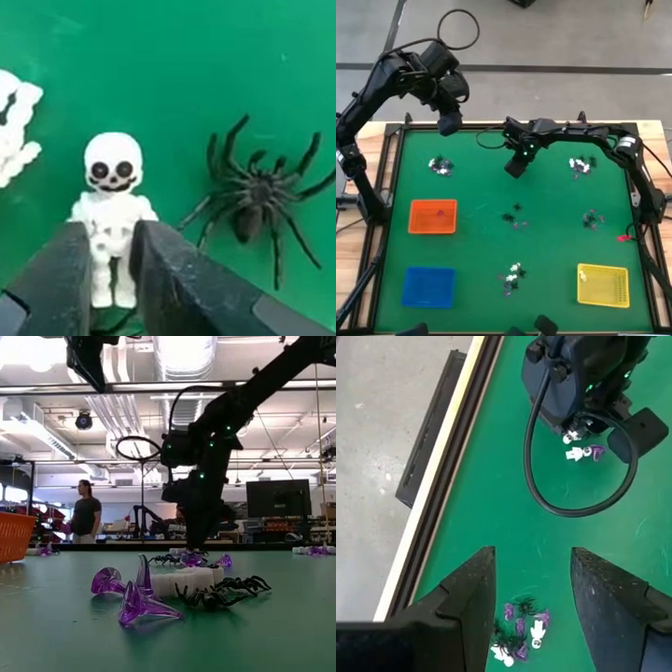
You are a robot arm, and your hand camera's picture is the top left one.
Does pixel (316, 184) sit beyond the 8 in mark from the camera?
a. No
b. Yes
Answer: a.
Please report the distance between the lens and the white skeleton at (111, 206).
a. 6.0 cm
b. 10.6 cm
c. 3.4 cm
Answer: b.
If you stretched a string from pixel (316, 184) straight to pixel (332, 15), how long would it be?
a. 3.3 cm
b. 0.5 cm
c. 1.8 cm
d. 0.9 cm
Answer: a.
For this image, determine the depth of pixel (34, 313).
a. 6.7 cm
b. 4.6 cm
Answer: a.
